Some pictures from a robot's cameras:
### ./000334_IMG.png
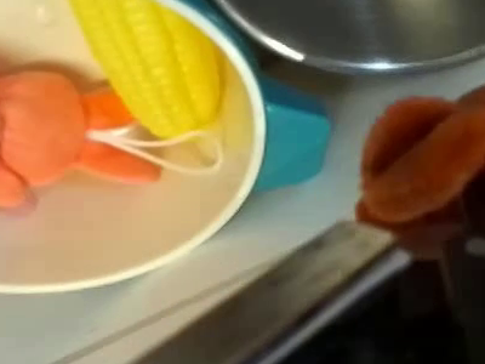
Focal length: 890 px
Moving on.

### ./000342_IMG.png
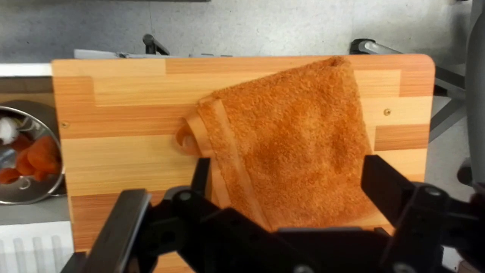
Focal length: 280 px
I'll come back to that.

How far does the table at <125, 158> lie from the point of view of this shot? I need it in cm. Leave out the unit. 28.4
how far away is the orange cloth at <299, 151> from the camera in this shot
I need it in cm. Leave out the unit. 28.8
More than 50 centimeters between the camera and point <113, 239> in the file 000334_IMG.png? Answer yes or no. no
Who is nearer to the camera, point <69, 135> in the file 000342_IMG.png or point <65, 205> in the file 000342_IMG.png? point <69, 135> in the file 000342_IMG.png
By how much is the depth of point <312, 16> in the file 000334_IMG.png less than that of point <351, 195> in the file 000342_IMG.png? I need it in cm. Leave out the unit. 6.6
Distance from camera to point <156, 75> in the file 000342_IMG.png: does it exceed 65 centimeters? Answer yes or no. no
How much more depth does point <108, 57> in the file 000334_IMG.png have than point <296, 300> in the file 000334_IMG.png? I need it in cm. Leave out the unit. 16.3
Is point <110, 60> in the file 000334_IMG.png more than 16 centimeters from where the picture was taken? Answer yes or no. yes
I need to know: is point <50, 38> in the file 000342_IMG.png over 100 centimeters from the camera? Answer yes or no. no
